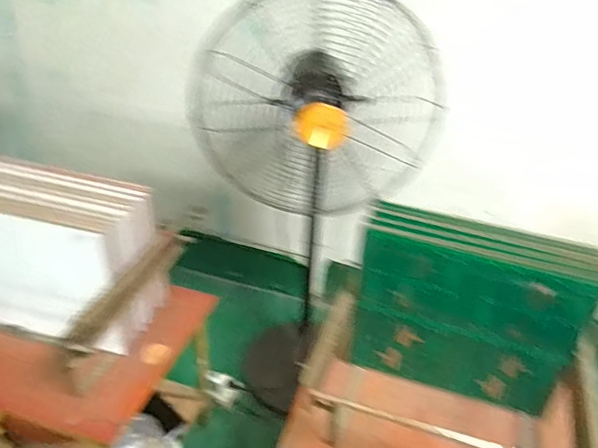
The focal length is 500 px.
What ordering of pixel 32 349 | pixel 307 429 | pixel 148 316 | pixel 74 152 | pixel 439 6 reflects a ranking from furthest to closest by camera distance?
pixel 74 152 → pixel 439 6 → pixel 148 316 → pixel 32 349 → pixel 307 429

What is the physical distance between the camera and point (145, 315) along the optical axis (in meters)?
1.238

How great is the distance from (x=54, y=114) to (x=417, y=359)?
1847 millimetres

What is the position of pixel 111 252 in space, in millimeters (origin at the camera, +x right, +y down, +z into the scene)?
(-386, 59, 1072)

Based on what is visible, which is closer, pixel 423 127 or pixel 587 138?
pixel 423 127

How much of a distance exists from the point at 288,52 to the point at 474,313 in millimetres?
657

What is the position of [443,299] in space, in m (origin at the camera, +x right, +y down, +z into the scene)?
(0.298, 0.156, 1.022)

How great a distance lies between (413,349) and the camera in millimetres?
1109

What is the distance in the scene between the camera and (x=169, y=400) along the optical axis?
4.815 ft

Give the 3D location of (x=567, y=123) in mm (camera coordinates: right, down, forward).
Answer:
(1082, -404, 1952)

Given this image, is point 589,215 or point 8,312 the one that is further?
point 589,215

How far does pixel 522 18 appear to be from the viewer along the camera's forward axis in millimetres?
1849

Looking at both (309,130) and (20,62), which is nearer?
(309,130)

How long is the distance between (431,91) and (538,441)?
788 mm

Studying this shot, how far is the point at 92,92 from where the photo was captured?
2.128 meters

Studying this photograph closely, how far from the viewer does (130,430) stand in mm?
1334

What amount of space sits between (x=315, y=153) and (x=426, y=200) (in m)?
0.733

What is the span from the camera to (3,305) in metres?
1.194

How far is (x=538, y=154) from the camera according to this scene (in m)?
1.980

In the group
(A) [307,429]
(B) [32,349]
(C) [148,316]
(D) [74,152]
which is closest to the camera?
(A) [307,429]

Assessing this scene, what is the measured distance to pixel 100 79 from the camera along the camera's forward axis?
2094mm

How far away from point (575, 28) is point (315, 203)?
1283mm

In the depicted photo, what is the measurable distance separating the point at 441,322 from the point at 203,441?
0.878 m
